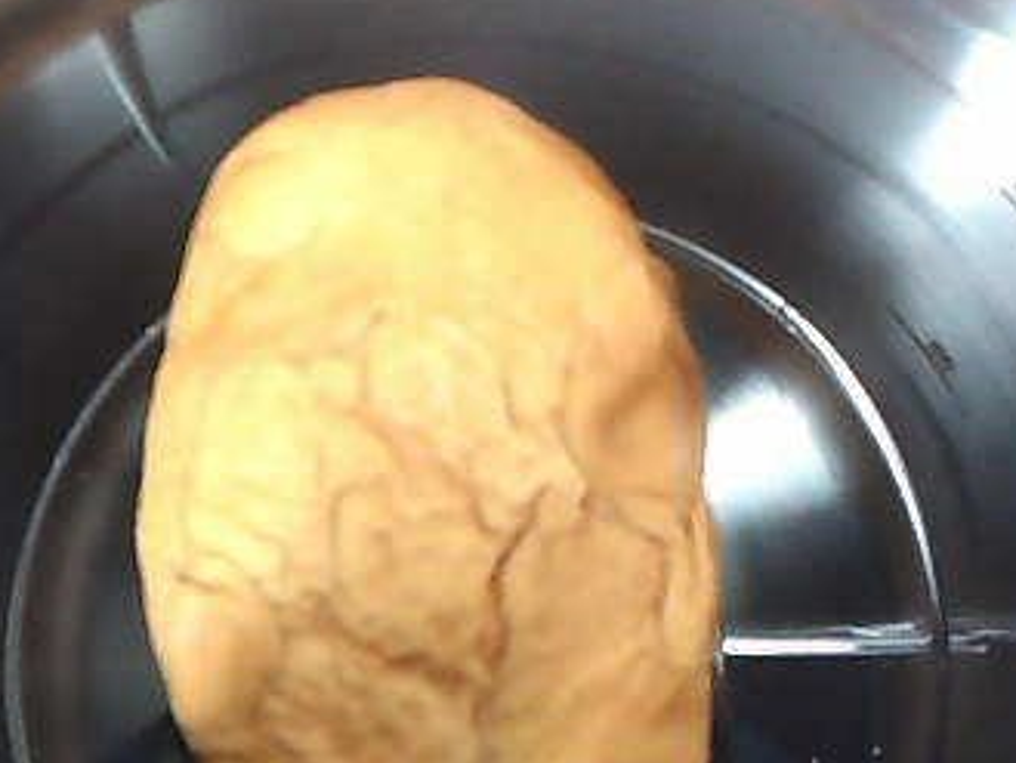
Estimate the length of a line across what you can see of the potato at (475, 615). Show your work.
Physical span ≈ 4.6 cm
Edges: (153, 641), (716, 596)
Span in the image = √((716 - 153)² + (641 - 596)²) = 565 px
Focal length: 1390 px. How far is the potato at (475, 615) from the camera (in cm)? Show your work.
Depth = focal length · physical span / span in the image = 1390 · 4.6 / 565 = 11.3 cm
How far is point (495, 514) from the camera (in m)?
0.106
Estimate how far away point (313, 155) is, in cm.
11.7
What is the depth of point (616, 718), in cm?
10.8
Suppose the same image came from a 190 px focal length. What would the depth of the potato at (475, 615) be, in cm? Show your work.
Depth = focal length · physical span / span in the image = 190 · 4.6 / 565 = 1.5 cm
